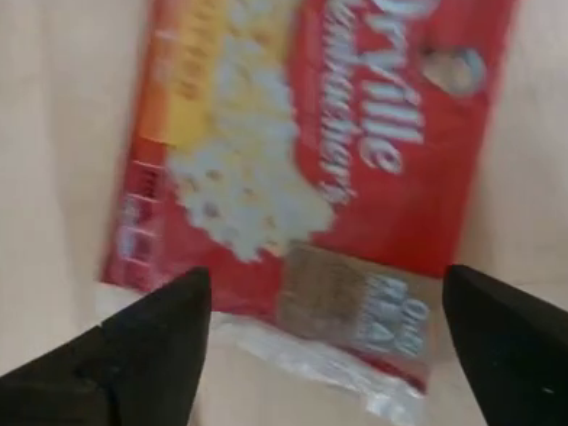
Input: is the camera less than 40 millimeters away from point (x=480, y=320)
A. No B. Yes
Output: A.
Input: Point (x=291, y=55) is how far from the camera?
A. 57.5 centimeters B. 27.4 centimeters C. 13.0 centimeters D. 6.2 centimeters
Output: C.
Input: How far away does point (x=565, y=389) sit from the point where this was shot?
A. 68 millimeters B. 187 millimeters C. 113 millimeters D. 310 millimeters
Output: A.
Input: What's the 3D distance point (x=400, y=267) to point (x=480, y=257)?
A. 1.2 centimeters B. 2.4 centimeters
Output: B.
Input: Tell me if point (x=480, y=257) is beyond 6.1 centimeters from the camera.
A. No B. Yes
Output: B.
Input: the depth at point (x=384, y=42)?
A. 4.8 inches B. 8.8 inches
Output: A.
